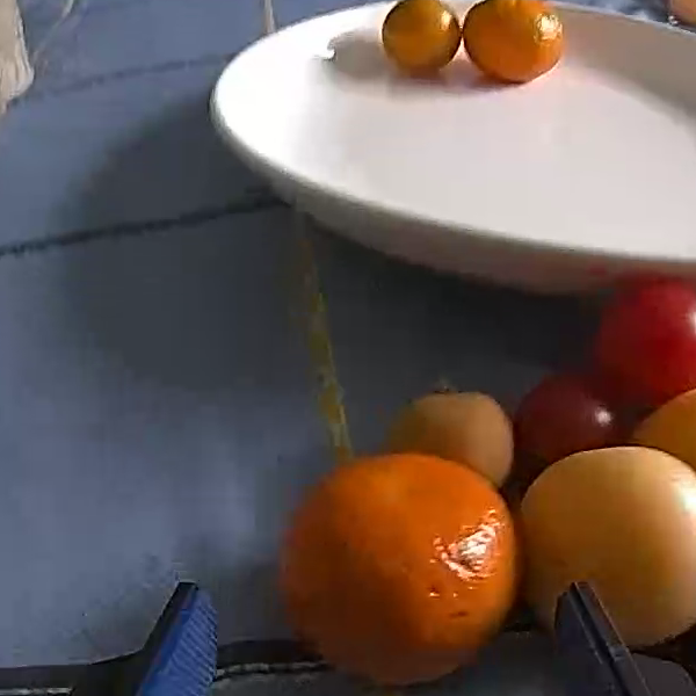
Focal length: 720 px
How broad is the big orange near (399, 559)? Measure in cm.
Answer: 4.3 centimeters
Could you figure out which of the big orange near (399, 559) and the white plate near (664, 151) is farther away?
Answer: the white plate
